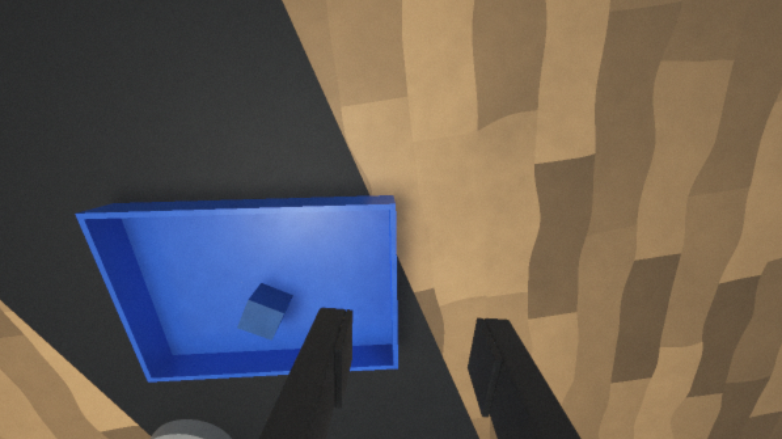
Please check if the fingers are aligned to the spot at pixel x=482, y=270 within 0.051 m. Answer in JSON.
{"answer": false}
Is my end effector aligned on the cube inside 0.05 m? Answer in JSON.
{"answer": false}
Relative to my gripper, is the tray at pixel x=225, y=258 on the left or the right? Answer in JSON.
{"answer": "left"}
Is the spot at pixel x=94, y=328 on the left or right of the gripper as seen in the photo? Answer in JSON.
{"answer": "left"}
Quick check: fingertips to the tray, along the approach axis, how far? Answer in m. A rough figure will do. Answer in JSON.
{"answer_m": 0.14}
